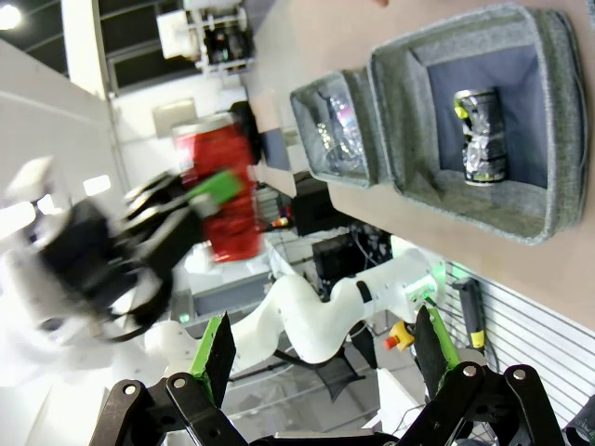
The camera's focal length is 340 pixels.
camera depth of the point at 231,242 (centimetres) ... 30.6
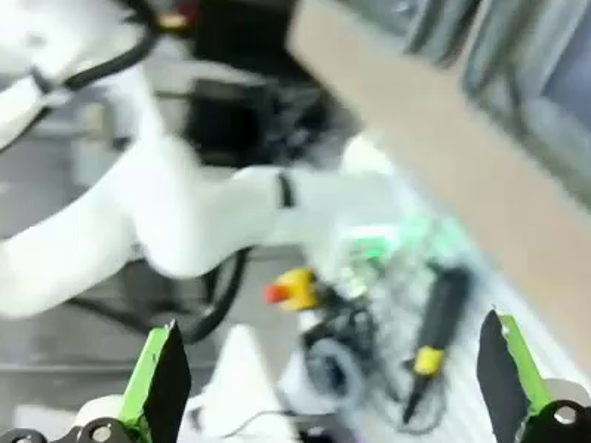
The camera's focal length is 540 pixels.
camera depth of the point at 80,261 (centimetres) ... 67.0
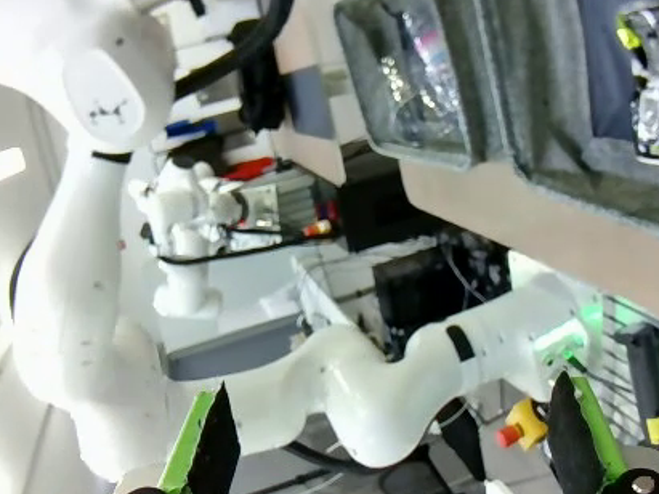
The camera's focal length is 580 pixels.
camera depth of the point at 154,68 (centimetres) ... 41.1
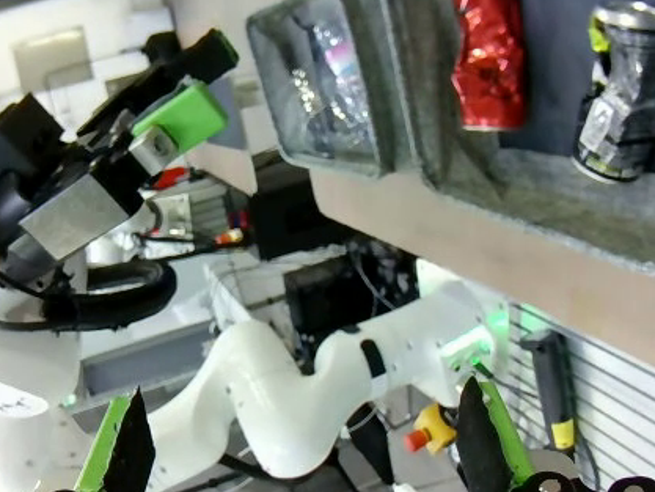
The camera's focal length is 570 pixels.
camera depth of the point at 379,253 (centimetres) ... 288.8
